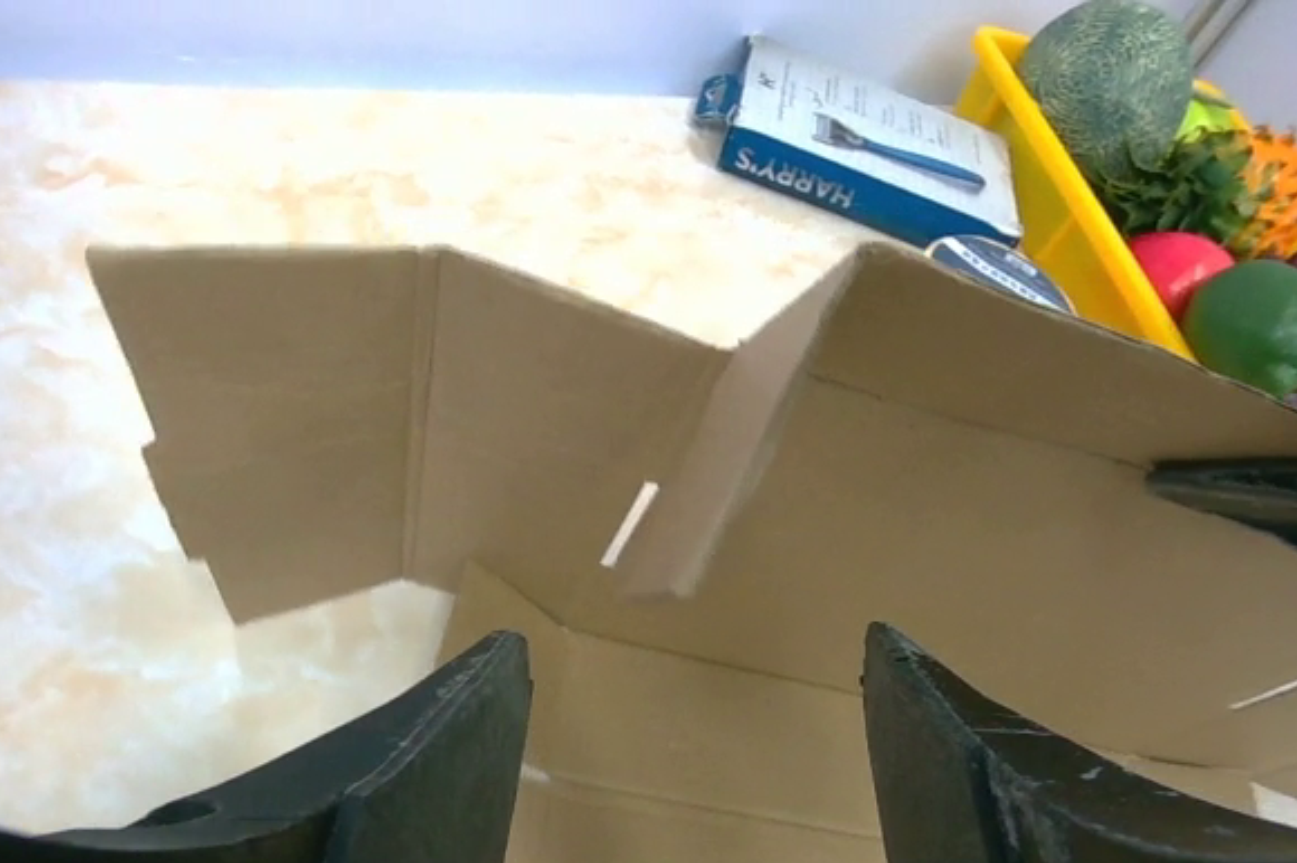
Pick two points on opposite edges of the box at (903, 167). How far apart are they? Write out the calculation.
Actual size: about 21.4 cm
Opposite edges: (703, 87), (1017, 213)
Apparent size = sqrt((1017 - 703)^2 + (213 - 87)^2) = 338 px
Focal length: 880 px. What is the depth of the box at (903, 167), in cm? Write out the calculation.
Depth = focal length * actual size / apparent size = 880 * 21.4 / 338 = 55.7 cm
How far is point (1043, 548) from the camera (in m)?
0.243
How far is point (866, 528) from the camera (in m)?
0.248
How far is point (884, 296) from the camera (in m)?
0.162
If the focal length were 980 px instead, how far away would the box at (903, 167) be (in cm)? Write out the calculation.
Depth = focal length * actual size / apparent size = 980 * 21.4 / 338 = 62.0 cm
